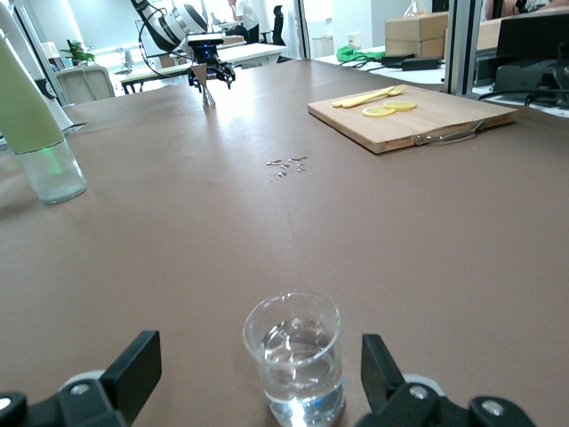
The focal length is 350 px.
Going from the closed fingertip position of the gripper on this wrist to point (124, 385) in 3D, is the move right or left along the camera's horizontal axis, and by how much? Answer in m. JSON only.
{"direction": "left", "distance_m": 0.044}

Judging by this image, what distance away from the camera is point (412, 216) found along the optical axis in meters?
0.342

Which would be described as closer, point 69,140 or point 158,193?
point 158,193

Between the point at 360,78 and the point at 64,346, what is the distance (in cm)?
101.4

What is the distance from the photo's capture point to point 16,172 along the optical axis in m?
0.716

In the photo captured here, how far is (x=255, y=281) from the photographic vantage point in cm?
29.2

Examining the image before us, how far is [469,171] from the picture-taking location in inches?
16.03

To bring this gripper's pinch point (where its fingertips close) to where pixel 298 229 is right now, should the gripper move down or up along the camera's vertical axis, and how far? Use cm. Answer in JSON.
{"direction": "up", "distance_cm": 4.5}

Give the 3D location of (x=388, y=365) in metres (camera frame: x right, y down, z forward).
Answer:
(0.036, 0.053, 0.121)

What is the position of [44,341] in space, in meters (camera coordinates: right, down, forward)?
(-0.190, 0.099, 0.267)

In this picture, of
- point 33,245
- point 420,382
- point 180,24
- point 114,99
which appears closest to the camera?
point 420,382

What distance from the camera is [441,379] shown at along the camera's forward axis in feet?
0.632

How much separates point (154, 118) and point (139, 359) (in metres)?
0.980

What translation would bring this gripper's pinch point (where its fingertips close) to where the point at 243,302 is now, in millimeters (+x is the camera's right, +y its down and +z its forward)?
(-24, 9, 108)

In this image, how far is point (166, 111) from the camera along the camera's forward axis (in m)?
1.055

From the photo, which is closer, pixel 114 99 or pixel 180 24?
pixel 180 24

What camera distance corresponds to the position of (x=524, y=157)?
1.373ft

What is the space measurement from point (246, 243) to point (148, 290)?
10.0cm

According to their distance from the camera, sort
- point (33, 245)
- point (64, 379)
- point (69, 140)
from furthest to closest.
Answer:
point (69, 140) > point (33, 245) > point (64, 379)

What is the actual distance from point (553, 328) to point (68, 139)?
1087 millimetres

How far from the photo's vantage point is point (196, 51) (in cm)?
99.5

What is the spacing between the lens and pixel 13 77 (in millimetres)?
460

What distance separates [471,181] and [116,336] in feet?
1.264

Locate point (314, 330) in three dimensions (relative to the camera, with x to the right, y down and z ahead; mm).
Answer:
(17, 70, 209)

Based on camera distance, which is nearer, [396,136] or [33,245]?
[33,245]

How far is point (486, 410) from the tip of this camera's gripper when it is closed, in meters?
0.096

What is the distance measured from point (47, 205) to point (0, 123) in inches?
4.95
